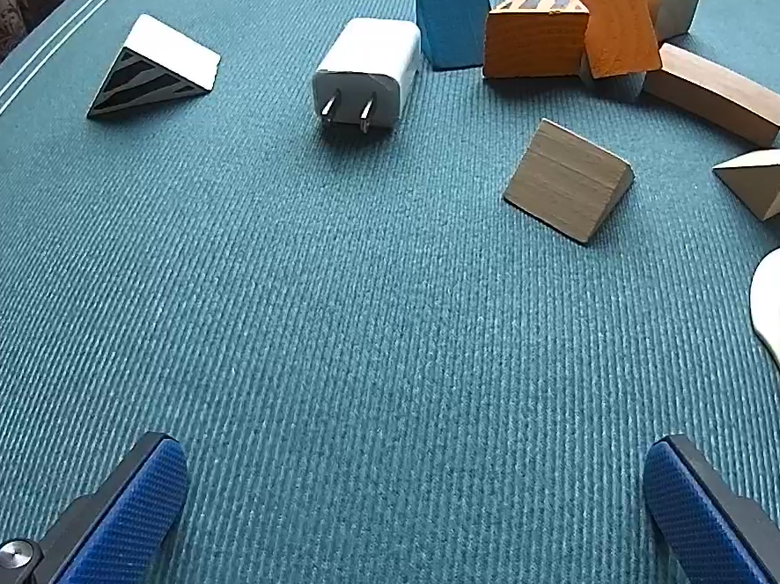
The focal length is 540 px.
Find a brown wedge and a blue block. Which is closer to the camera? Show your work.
Brown wedge: pixel (570, 193), depth ≈ 15.4 cm
Blue block: pixel (453, 21), depth ≈ 20.7 cm
Comparison: 15.4 < 20.7
Answer: brown wedge
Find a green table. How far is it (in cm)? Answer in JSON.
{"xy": [325, 351], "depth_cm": 13.2}
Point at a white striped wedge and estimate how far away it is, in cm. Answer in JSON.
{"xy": [156, 69], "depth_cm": 19.1}
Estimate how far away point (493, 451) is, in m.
0.12
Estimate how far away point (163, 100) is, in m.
0.20
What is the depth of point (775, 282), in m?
0.14
